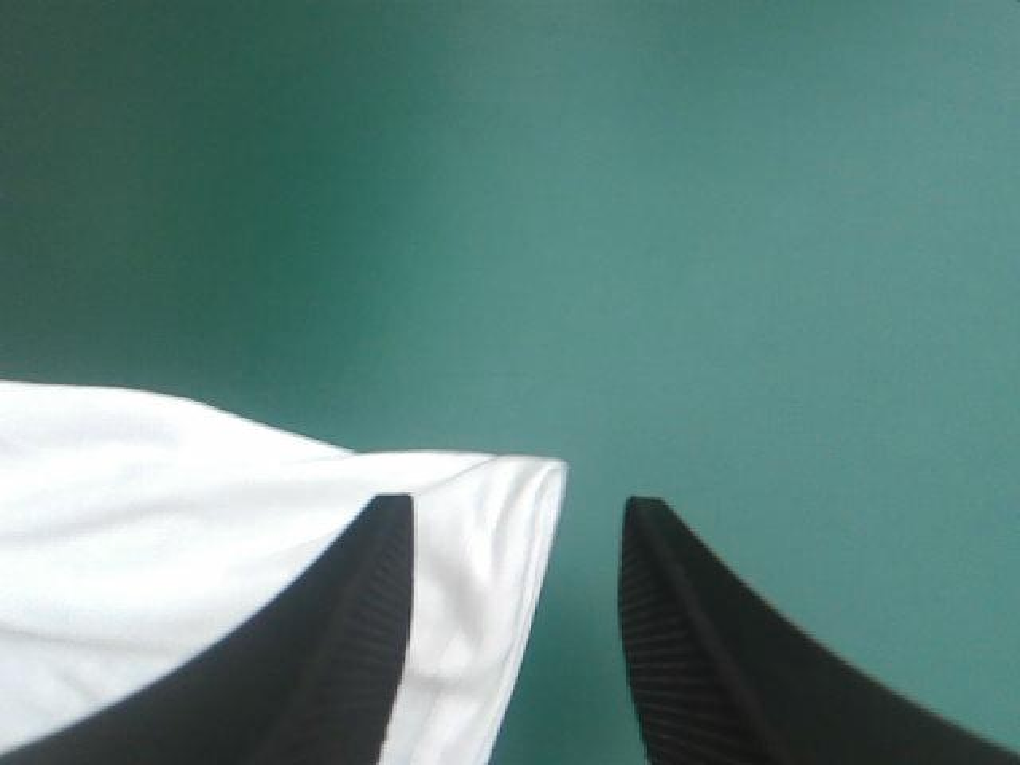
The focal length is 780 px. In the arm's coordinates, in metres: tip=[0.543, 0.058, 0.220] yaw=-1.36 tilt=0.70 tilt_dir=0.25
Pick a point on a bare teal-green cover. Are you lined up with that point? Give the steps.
Bare teal-green cover: at (764, 238)
Spot straight below the gripper: (521, 586)
Gap right in the picture: about 0.086 m
Gap up in the picture: about 0.122 m
Picture right, in the arm's axes = (cos(yaw), sin(yaw)) = (cos(-1.36), sin(-1.36)) = (0.209, -0.978)
Picture up, in the arm's axes = (-sin(yaw), cos(yaw)) = (0.978, 0.209)
Move = gap right * picture right + gap up * picture up = 0.086 * (0.209, -0.978) + 0.122 * (0.978, 0.209) = (0.137, -0.059) m
New position = tip + move = (0.543, 0.058) + (0.137, -0.059) = (0.680, -0.001) m
Distance to move = sqrt(0.137^2 + (-0.059)^2) = 0.149 m
Lined up (within 0.02 m)? 0.149 >= 0.02, so no
